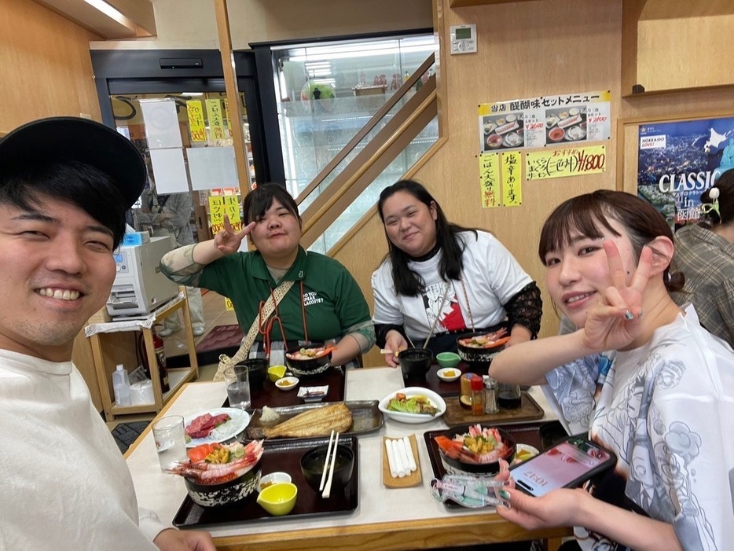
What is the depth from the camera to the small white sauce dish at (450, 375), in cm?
163.9
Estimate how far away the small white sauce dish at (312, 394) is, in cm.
159.1
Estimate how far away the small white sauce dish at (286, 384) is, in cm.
168.3
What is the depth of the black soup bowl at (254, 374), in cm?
171.2
